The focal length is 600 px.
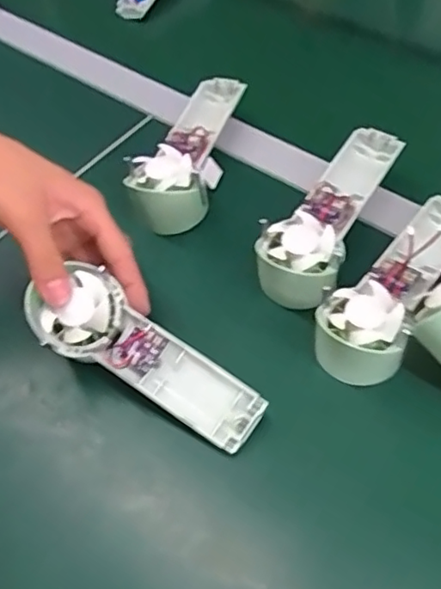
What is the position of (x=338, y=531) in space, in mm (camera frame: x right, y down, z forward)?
(145, 292, 717)

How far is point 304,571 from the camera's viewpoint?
72.6 cm

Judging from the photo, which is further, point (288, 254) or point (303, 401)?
point (303, 401)

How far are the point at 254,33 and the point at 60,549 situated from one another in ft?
2.31

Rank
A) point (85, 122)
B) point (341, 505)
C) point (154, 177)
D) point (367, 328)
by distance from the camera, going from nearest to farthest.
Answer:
point (367, 328), point (154, 177), point (85, 122), point (341, 505)

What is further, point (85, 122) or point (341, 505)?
point (341, 505)

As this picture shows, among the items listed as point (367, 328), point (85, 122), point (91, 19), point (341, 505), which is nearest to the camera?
point (367, 328)

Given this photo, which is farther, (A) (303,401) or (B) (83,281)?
(A) (303,401)

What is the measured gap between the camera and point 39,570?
0.75m

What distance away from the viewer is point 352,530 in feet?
2.33

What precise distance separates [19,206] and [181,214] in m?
0.16

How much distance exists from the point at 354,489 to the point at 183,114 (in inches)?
18.44

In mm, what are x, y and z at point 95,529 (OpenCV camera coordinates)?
(-166, 313, 787)

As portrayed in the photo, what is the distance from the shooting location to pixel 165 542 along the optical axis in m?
0.78

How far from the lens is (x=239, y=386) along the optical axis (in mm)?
401

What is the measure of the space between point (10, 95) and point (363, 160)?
390mm

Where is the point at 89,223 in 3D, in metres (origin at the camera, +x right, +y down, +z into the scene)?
(-0.090, -0.049, 0.427)

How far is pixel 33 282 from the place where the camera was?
1.329 ft

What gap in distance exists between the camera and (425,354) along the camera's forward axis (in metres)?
0.41

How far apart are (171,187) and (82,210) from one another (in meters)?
0.09

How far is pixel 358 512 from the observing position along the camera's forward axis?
27.83 inches

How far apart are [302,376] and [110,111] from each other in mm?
366

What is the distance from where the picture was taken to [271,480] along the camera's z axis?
2.498 feet
